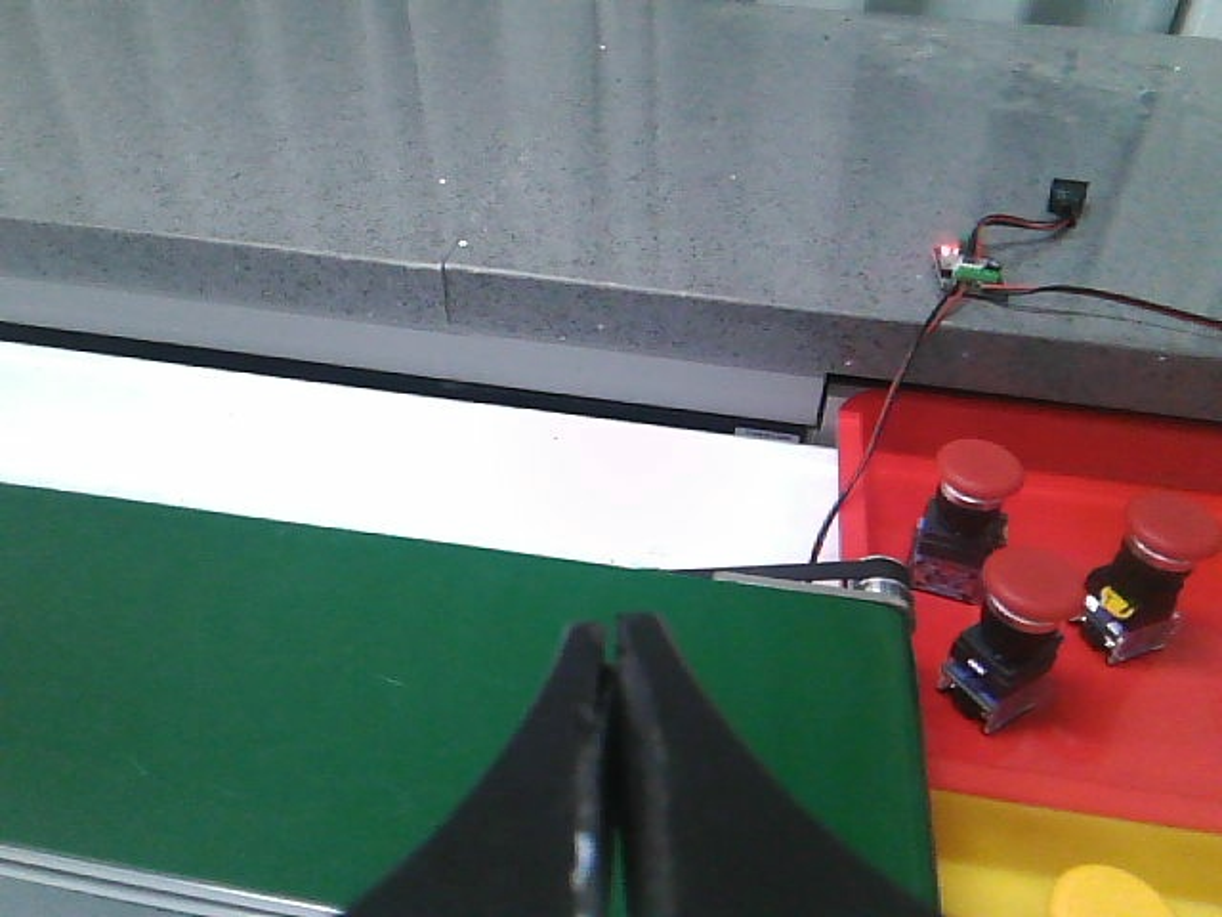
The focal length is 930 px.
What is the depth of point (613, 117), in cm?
69.9
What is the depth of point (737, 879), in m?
0.06
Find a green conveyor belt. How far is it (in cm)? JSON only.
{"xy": [249, 702], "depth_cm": 32.7}
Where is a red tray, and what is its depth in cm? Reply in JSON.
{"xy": [1127, 740], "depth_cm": 39.8}
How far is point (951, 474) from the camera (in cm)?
41.8
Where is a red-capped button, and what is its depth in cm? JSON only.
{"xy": [982, 472], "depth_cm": 41.7}
